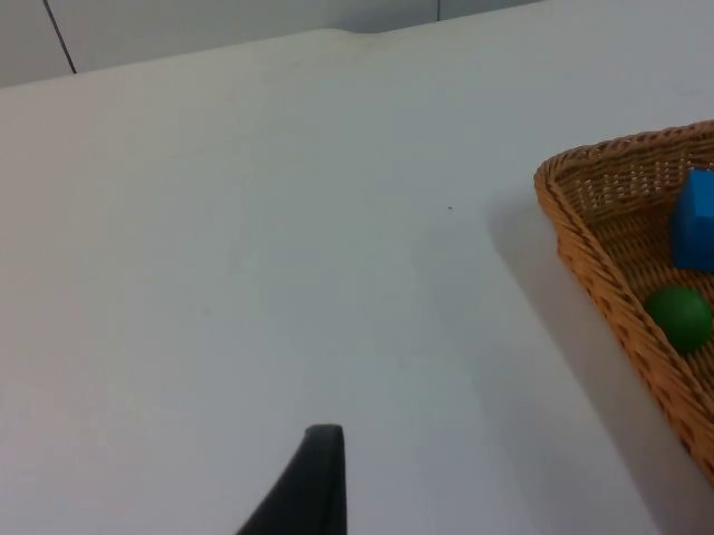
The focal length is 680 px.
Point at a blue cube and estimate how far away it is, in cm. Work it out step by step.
Location: (693, 217)
Edge pixels: (692, 169), (692, 269)
Size in pixels = 269 - 169 = 100 px
Actual size ≈ 7.0 cm
Depth = focal length · actual size / size in pixels = 680 · 7.0 / 100 = 47.6 cm
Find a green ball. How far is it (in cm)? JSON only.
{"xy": [677, 309], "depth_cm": 42.8}
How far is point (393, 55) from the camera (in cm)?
72.3
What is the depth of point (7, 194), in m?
0.598
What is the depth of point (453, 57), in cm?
71.5
